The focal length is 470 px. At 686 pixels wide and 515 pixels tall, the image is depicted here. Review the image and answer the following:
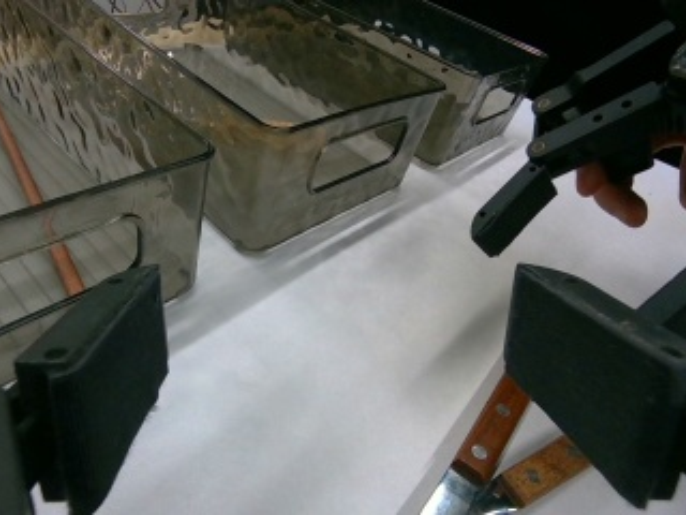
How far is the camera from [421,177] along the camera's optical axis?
1.194 feet

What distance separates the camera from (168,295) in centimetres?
20.5

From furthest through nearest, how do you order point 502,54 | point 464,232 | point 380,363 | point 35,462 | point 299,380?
1. point 502,54
2. point 464,232
3. point 380,363
4. point 299,380
5. point 35,462

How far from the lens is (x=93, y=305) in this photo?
78 millimetres

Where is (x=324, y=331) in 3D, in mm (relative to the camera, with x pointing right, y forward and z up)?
(-9, 224, -36)

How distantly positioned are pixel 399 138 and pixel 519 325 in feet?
0.736

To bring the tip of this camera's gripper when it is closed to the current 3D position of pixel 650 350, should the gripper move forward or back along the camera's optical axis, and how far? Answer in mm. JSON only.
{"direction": "back", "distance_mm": 48}

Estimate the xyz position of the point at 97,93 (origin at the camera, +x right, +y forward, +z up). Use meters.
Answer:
(-0.119, 0.214, 0.079)

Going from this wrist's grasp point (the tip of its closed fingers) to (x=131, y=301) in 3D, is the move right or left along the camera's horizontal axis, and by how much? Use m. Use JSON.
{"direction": "left", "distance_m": 0.037}

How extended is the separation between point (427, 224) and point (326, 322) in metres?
0.123

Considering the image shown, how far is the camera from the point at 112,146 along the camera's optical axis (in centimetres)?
22.4

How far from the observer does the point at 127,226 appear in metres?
0.209

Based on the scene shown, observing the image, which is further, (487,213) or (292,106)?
(292,106)

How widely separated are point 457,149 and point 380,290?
181 millimetres

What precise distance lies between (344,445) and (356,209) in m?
0.162

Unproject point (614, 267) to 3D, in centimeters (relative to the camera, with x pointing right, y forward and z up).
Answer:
(18.9, 34.4, -0.7)

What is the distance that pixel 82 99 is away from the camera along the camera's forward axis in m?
0.227

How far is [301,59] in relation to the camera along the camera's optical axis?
0.365m

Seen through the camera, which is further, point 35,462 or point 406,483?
point 406,483

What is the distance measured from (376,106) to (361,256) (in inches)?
3.29

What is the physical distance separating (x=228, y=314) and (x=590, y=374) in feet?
0.547

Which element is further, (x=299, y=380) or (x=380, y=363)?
(x=380, y=363)

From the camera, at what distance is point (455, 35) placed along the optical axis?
0.470 m

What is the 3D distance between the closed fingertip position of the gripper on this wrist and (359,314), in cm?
12.7

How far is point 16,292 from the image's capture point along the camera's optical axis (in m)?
0.185

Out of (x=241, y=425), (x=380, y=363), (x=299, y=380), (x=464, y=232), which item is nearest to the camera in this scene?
(x=241, y=425)

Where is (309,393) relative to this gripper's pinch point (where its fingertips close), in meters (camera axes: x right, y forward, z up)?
(-0.013, 0.082, -0.050)
